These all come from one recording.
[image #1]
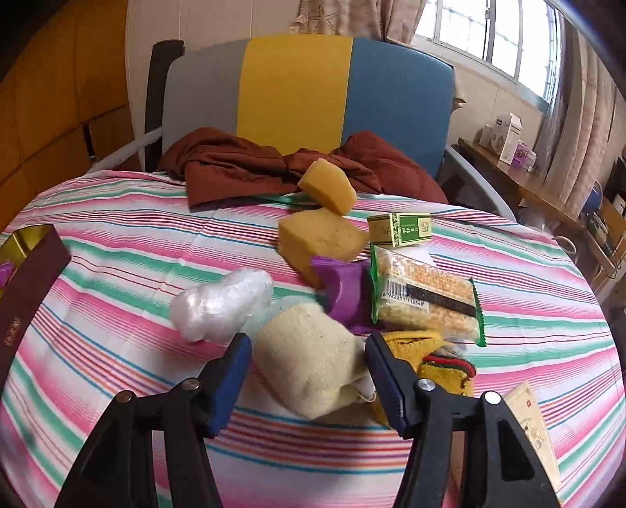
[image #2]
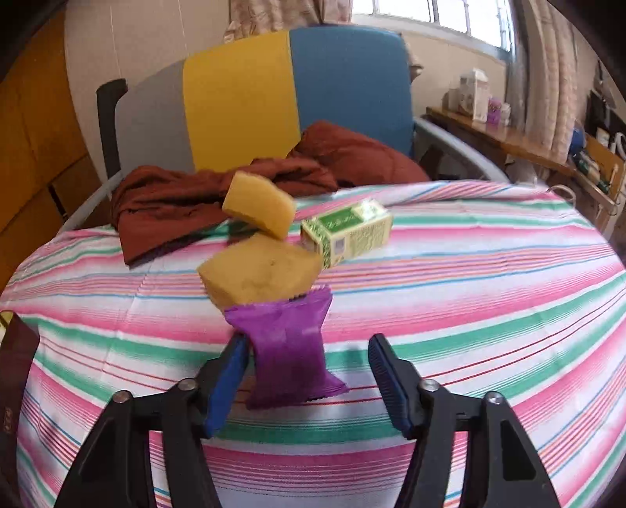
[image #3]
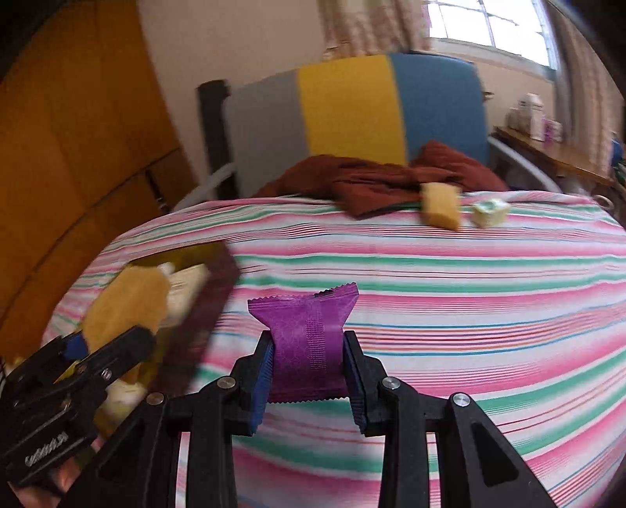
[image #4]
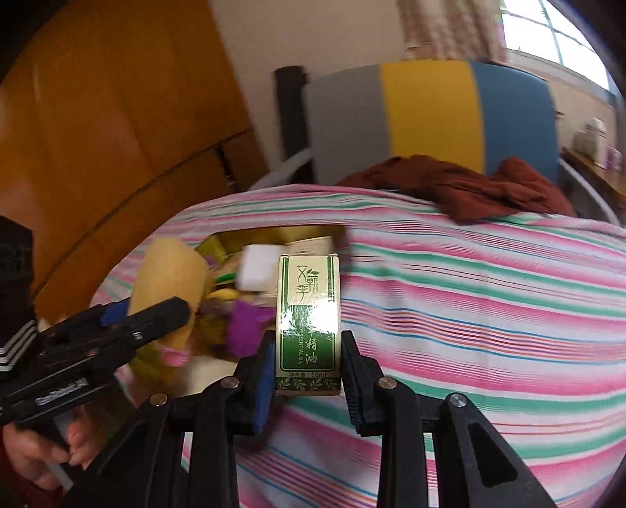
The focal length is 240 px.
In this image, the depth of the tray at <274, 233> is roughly 371mm.
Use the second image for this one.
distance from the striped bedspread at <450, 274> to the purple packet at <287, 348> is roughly 147mm
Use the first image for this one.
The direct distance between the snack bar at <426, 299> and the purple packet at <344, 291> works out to 58mm.
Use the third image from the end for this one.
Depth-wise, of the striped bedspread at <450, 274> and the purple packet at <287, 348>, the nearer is the purple packet.
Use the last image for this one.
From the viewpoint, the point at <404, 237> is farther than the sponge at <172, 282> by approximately 195mm.
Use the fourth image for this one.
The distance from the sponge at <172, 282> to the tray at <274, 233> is 239mm.
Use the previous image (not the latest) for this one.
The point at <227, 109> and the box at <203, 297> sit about 1046mm from each other.
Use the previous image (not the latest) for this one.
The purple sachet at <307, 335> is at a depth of 104mm.
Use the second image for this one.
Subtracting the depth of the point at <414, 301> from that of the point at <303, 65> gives 373mm.
